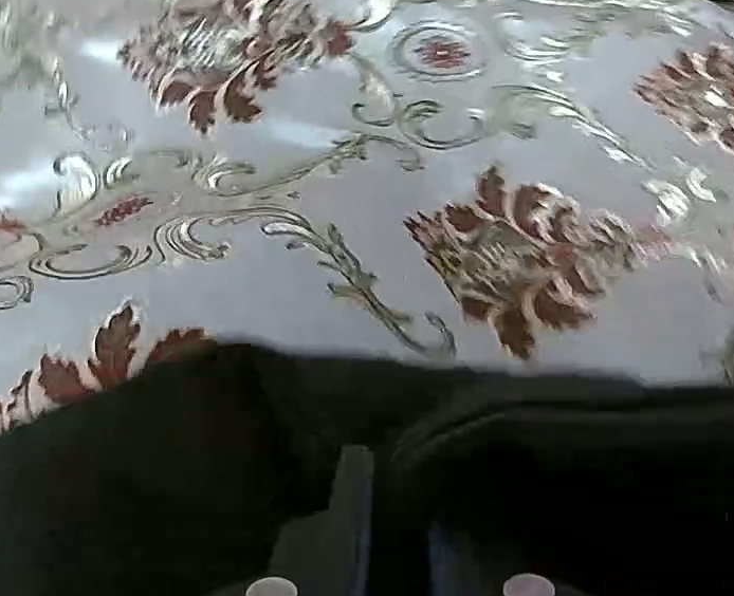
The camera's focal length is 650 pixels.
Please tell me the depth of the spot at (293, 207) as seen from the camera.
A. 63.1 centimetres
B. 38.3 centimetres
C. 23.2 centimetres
B
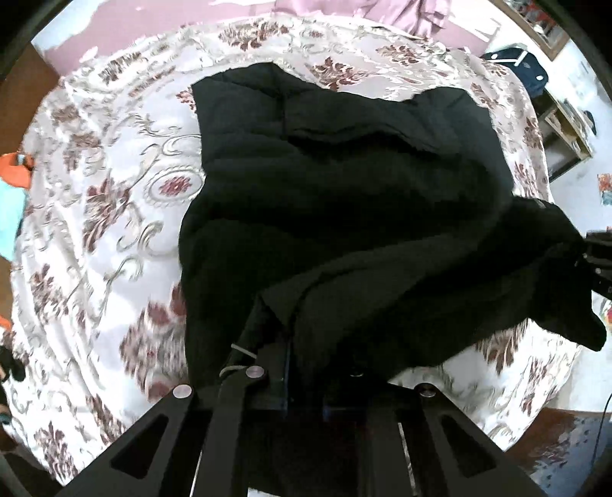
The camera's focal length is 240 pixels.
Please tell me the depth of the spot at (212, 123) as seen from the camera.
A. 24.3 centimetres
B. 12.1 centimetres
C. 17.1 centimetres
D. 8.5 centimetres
A
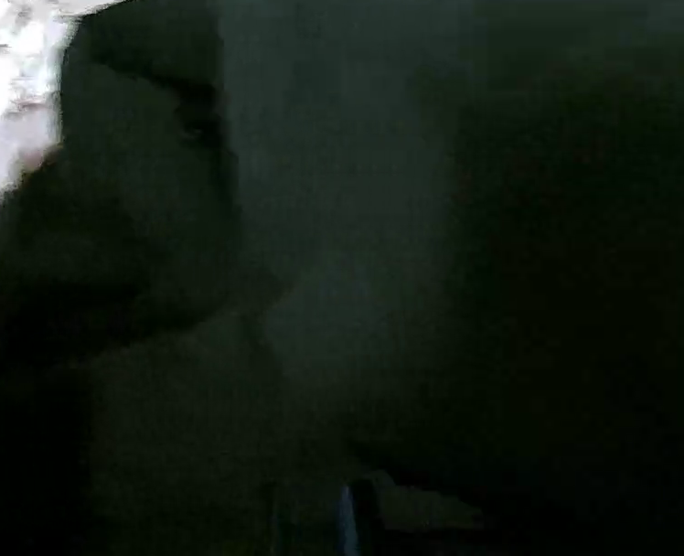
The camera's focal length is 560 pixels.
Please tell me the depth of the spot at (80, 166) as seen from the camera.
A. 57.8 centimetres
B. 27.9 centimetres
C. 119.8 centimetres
B
